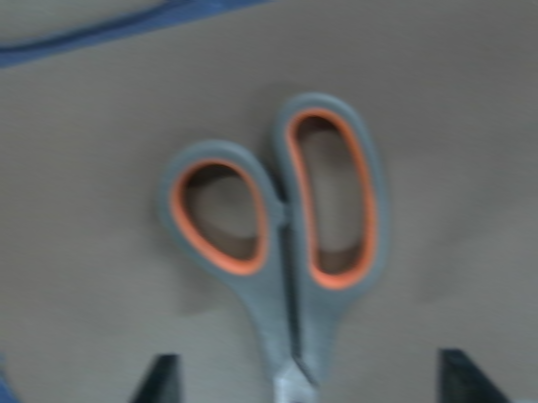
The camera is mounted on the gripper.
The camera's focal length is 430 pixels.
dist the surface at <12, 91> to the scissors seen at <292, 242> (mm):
111
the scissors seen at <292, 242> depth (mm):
156
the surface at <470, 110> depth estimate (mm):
152
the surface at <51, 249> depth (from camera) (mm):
158
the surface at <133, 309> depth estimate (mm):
163
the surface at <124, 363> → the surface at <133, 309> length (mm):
23
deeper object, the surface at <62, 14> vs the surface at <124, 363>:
surface at <124, 363>
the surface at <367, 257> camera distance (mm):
157
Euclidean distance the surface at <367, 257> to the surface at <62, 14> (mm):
135
